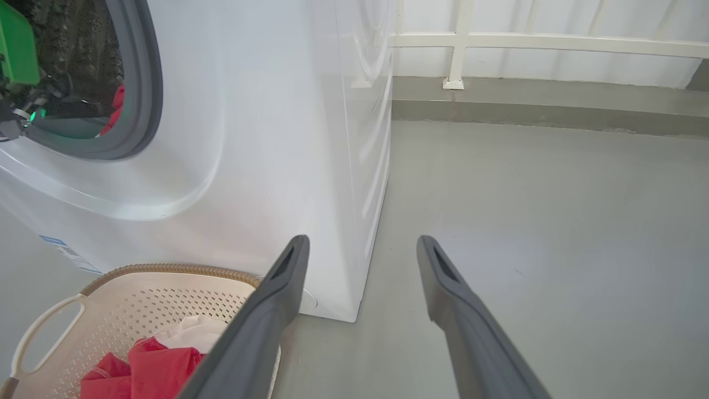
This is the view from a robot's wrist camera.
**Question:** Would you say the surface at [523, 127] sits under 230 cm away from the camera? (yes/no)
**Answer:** Yes.

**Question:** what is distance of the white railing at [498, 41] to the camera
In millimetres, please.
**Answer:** Maybe 896 mm.

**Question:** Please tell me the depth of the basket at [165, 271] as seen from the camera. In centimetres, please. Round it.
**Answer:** I'd estimate 41 cm.

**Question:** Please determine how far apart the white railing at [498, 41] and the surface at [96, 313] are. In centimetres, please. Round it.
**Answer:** It's about 125 cm.

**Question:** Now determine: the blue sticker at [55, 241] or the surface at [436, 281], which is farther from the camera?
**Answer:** The blue sticker at [55, 241] is farther.

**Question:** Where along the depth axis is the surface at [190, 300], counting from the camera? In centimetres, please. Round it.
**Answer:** Approximately 44 cm.

